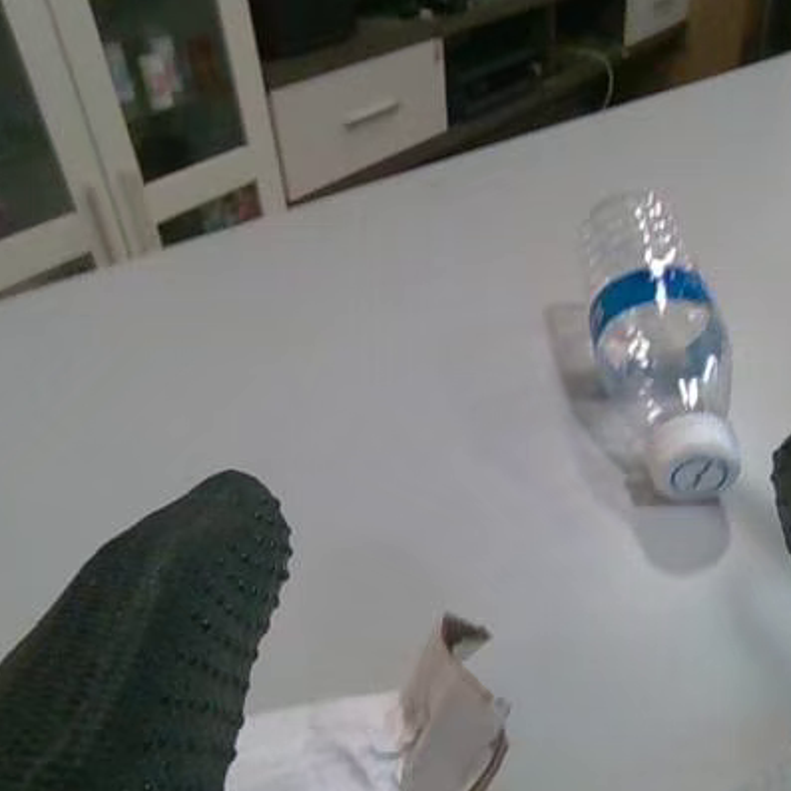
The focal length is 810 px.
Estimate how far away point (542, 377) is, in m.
0.37
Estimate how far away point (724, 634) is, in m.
0.25
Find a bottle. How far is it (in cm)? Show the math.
Pixel: (658, 337)
Edges: (598, 370), (722, 325)
Span in the image = √((722 - 598)² + (370 - 325)²) = 132 px
Actual span ≈ 5.0 cm
Depth = focal length × actual span / span in the image = 810 × 5.0 / 132 = 30.7 cm
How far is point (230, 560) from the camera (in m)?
0.08
